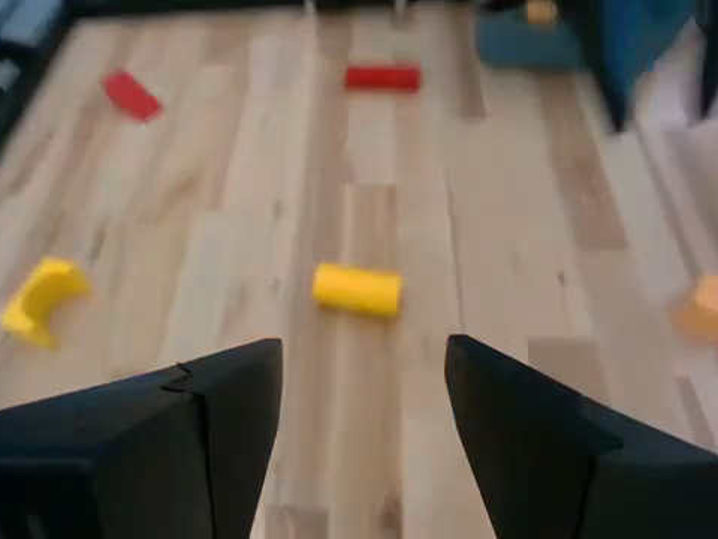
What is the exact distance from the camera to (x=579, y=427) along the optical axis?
0.067 meters

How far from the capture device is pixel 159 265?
0.392 meters

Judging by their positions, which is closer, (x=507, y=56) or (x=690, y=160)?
(x=690, y=160)

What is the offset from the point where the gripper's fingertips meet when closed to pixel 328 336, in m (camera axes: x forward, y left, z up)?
(0.246, 0.024, -0.029)

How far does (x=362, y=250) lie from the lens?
0.398m

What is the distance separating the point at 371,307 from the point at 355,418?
7.8 centimetres

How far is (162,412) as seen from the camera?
0.183ft

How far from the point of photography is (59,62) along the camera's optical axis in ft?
1.828

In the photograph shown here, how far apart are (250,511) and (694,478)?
63mm

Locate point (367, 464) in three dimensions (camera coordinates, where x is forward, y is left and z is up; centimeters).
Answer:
(30.7, -0.4, -12.4)

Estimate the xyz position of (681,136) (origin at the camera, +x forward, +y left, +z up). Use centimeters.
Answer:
(46.1, -28.9, 11.9)

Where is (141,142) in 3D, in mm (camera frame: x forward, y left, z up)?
(475, 222, 129)

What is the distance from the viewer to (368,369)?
342 millimetres

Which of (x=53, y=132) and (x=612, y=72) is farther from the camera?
(x=53, y=132)

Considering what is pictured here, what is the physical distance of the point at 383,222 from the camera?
0.413 metres

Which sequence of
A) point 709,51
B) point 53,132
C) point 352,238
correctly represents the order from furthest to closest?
point 53,132 → point 352,238 → point 709,51

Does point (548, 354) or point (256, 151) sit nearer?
point (548, 354)

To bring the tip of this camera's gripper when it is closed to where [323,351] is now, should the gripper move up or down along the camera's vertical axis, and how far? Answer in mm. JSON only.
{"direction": "down", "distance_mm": 39}

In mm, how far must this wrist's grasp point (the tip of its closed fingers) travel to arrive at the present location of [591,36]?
193

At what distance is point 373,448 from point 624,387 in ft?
0.562

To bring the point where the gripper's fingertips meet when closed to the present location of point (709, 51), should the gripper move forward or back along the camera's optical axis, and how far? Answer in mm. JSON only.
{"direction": "forward", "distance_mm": 89}

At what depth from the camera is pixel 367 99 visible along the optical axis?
50.2cm

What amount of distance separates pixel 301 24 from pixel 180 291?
37.9 cm

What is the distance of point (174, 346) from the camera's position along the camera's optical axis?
1.155ft

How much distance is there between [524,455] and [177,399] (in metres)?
0.052

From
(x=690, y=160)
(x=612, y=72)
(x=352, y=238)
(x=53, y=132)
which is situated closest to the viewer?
(x=612, y=72)

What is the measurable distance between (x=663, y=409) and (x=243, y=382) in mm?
332
